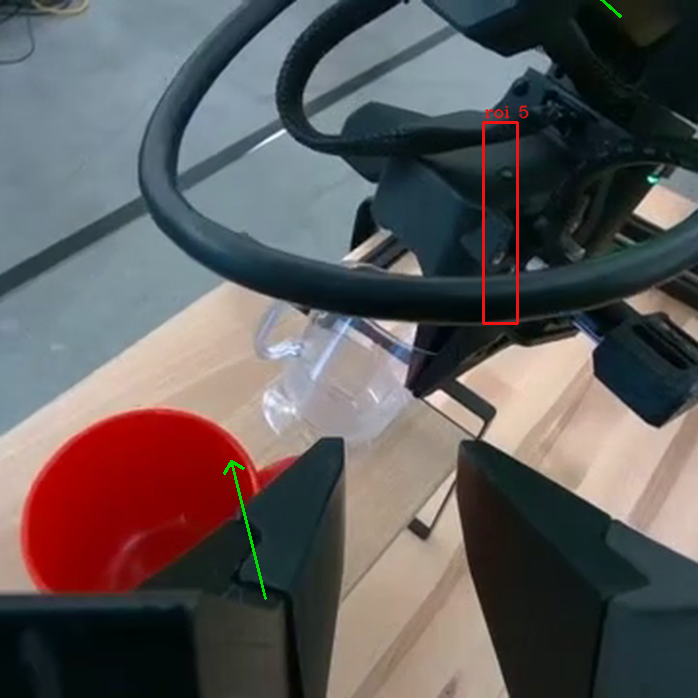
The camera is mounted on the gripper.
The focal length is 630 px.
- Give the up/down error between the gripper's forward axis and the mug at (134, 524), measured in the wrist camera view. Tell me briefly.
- 115 millimeters down in the wrist view.
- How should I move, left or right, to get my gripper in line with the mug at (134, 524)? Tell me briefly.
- Left, judging by the image.
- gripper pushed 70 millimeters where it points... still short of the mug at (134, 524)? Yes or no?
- yes
